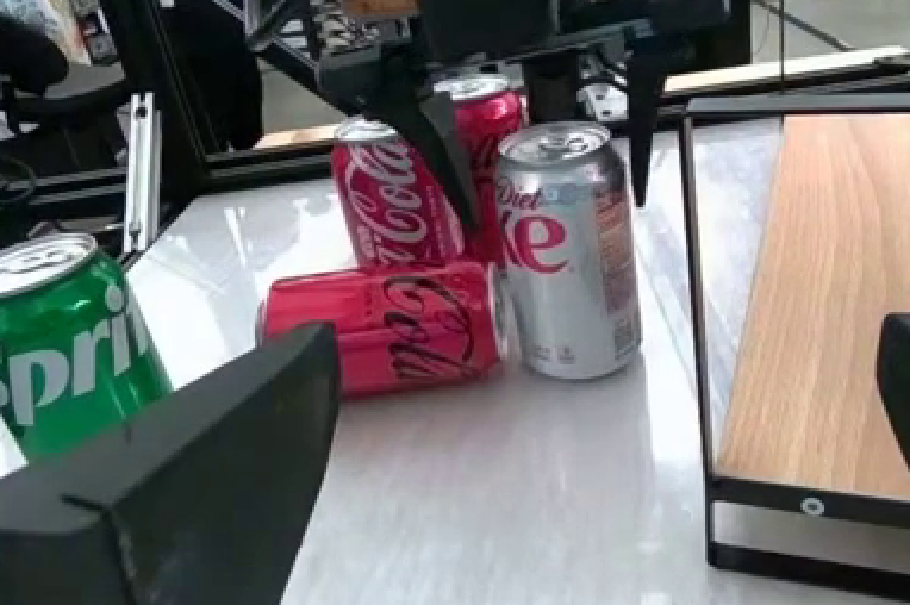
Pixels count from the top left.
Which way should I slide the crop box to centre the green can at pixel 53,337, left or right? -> left
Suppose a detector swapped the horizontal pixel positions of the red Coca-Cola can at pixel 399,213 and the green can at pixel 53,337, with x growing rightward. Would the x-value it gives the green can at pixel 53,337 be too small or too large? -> too large
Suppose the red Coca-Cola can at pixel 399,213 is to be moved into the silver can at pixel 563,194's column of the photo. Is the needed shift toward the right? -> yes
